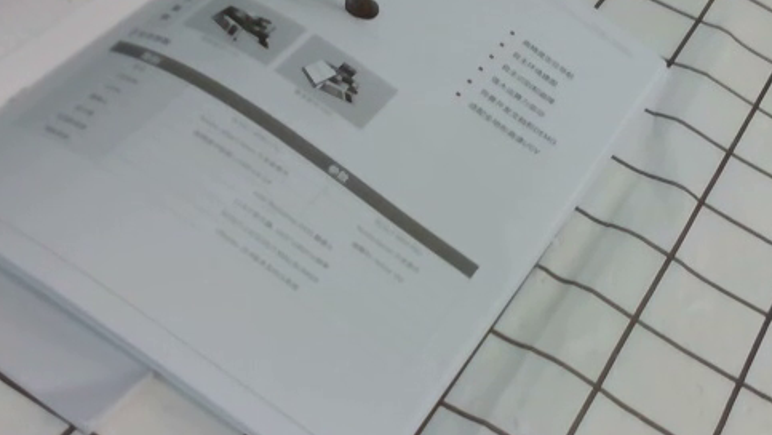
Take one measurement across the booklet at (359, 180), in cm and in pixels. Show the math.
Actual size ≈ 19.6 cm
Edge pixels: (127, 16), (513, 289)
Size in pixels = √((513 − 127)² + (289 − 16)²) = 473 px
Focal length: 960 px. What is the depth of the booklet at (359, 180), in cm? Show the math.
Depth = focal length × actual size ÷ size in pixels = 960 × 19.6 ÷ 473 = 39.8 cm
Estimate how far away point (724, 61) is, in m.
0.48
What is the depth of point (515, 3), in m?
0.46
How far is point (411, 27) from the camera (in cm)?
43.0
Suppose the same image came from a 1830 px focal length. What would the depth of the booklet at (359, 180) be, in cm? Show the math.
Depth = focal length × actual size ÷ size in pixels = 1830 × 19.6 ÷ 473 = 75.8 cm
